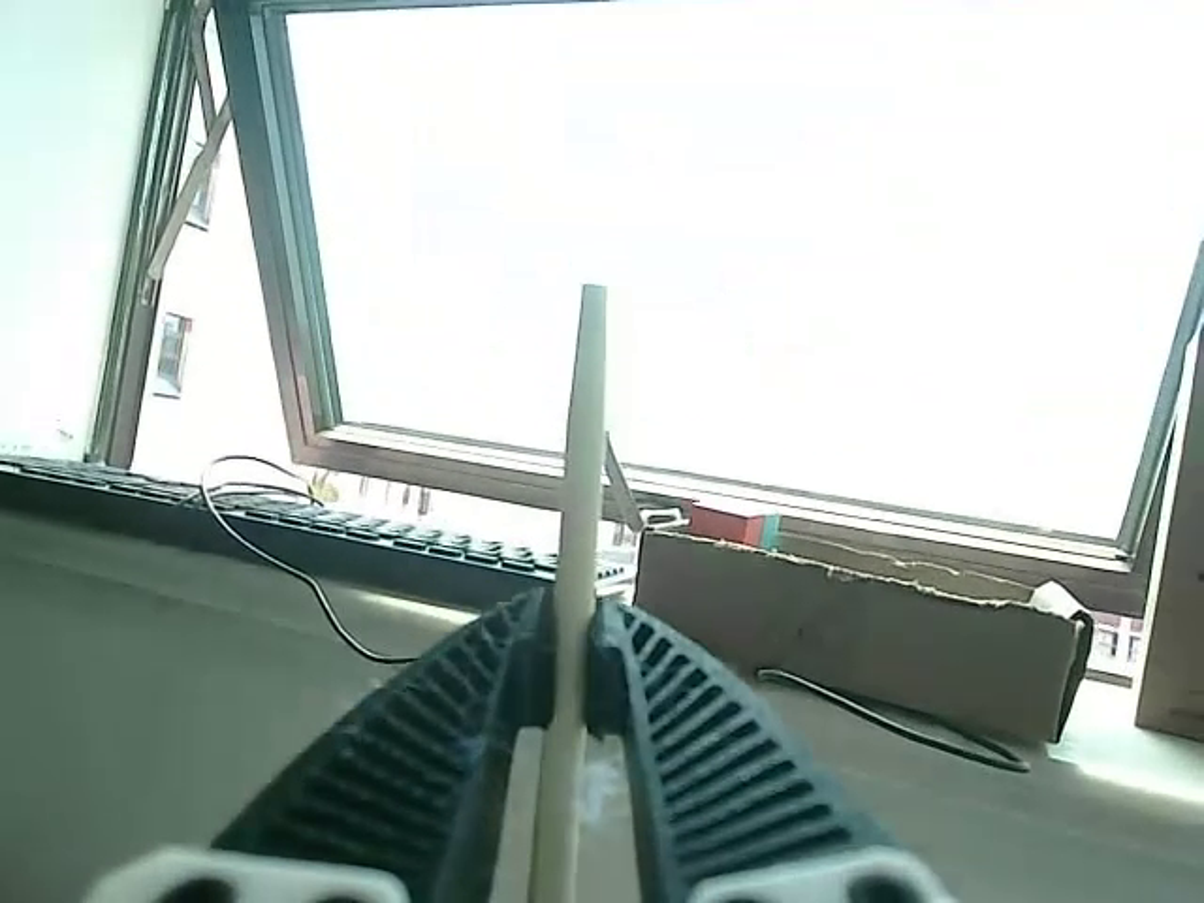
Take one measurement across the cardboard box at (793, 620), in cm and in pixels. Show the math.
Real size ≈ 17.3 cm
Opposite edges: (639, 583), (1076, 689)
Size in pixels = √((1076 - 639)² + (689 - 583)²) = 450 px
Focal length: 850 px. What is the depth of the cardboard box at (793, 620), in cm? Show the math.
Depth = focal length · real size / size in pixels = 850 · 17.3 / 450 = 32.7 cm
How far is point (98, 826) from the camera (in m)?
0.50
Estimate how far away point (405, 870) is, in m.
0.08
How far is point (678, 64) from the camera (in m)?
0.64
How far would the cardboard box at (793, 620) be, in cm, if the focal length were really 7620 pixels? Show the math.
Depth = focal length · real size / size in pixels = 7620 · 17.3 / 450 = 292.9 cm
